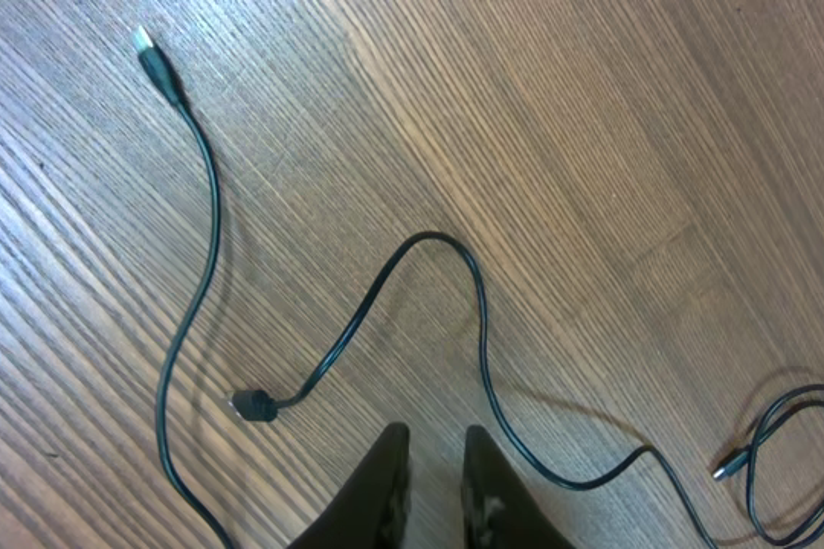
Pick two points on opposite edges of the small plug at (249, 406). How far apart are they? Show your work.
Actual span ≈ 1.9 cm
Endpoints: (232, 406), (278, 406)
Span in the image = 278 − 232 = 46 px
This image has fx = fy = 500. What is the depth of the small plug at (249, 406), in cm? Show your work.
Distance from the camera = focal length × actual span ÷ span in the image = 500 × 1.9 ÷ 46 = 20.7 cm
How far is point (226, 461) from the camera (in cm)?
22.2
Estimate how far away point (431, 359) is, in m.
0.236
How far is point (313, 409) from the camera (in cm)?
22.7
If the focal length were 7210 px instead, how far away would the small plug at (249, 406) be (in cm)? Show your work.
Distance from the camera = focal length × actual span ÷ span in the image = 7210 × 1.9 ÷ 46 = 297.8 cm
